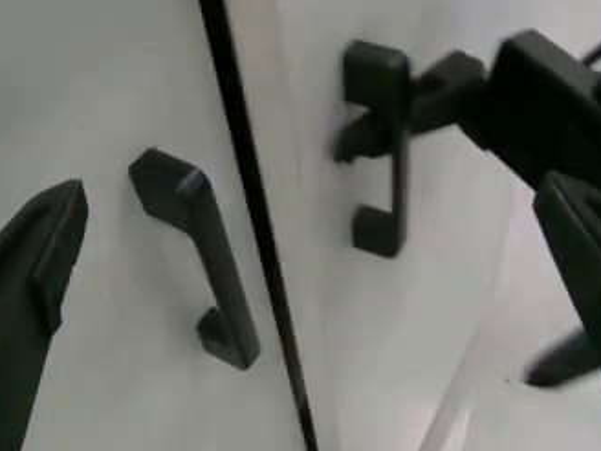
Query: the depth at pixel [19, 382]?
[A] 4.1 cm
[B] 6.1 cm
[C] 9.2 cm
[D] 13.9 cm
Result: C
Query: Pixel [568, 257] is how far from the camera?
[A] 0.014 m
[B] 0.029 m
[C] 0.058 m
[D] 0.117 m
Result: D
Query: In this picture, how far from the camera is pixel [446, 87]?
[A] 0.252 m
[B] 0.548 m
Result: A
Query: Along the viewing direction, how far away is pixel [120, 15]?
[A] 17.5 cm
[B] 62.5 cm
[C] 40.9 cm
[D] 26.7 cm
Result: A
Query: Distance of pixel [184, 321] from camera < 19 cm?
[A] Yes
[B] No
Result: B
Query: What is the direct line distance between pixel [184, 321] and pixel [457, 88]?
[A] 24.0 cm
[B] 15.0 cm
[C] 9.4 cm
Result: B
